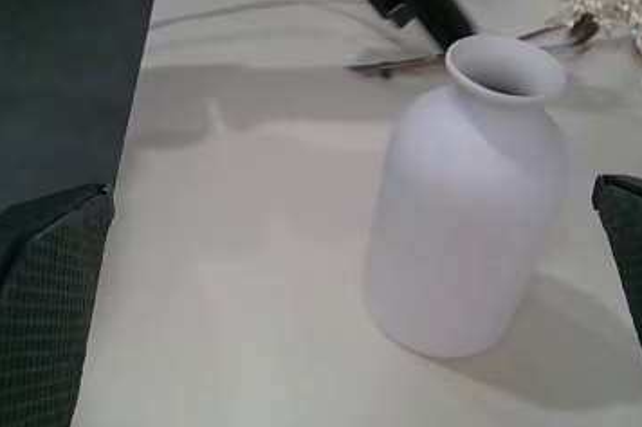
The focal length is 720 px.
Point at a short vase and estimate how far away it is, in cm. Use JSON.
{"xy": [467, 204], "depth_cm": 27.5}
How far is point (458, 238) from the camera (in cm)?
28.3
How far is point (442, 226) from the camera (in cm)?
28.5
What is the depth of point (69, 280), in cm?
8.4
